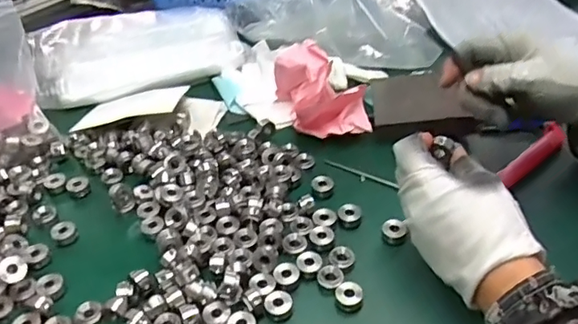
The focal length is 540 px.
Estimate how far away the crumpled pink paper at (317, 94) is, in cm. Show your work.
Endpoints: (313, 41), (314, 136)
Actual size ≈ 9.7 cm
Size in the image = √((314 − 313)² + (136 − 41)²) = 95 px
Depth = focal length × actual size / size in the image = 540 × 9.7 / 95 = 55.1 cm
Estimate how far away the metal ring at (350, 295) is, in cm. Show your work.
Endpoints: (348, 281), (349, 313)
Actual size ≈ 2.3 cm
Size in the image = √((349 − 348)² + (313 − 281)²) = 32 px
Depth = focal length × actual size / size in the image = 540 × 2.3 / 32 = 38.8 cm
